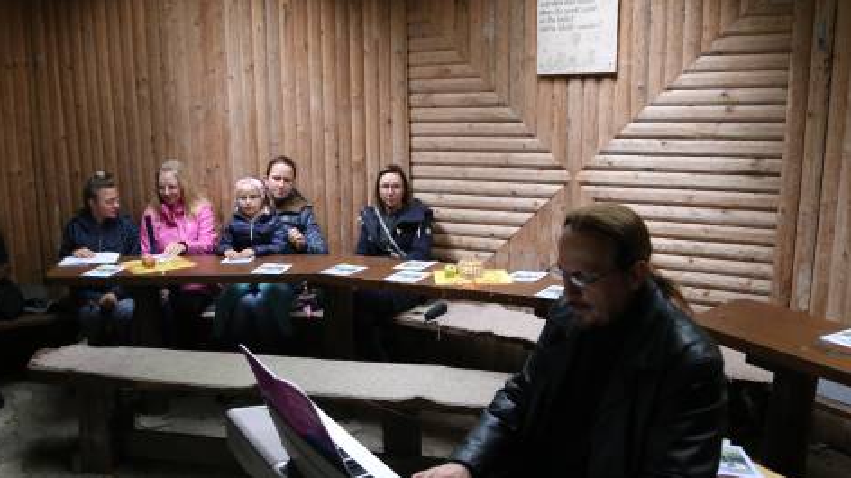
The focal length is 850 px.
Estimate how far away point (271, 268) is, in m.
5.73
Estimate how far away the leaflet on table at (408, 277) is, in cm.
533.2
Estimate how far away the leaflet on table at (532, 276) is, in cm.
523.8
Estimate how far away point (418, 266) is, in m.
5.70
